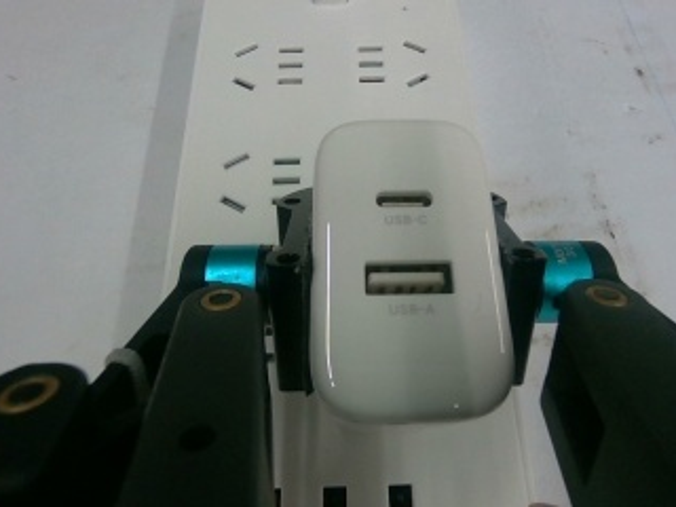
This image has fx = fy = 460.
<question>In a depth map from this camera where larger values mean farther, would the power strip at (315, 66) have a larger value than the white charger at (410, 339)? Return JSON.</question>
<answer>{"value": "yes"}</answer>
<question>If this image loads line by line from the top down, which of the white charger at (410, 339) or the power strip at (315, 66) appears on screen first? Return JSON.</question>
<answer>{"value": "the power strip"}</answer>
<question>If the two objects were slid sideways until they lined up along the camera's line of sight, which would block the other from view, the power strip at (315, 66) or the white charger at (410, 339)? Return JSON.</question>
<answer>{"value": "the white charger"}</answer>
